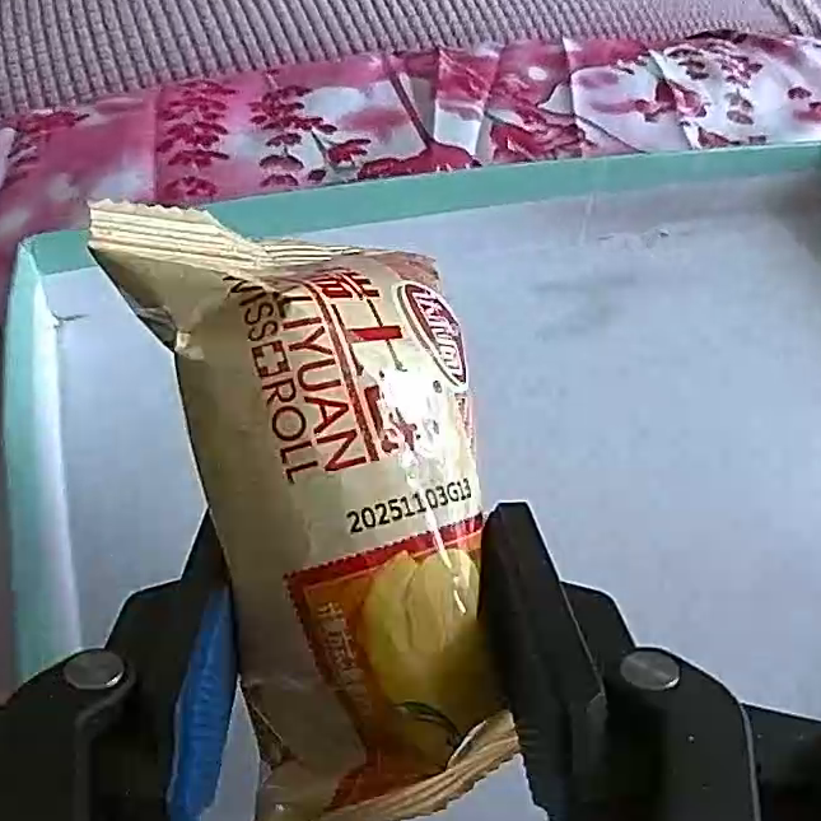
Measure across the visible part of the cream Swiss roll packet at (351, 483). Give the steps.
Physical span ~ 3.7 cm
Edge pixels: (205, 524), (475, 450)
Span in pixels = sqrt((475 - 205)**2 + (524 - 450)**2) = 280 px
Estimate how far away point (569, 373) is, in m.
0.205
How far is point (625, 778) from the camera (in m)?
0.066
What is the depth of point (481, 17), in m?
0.342
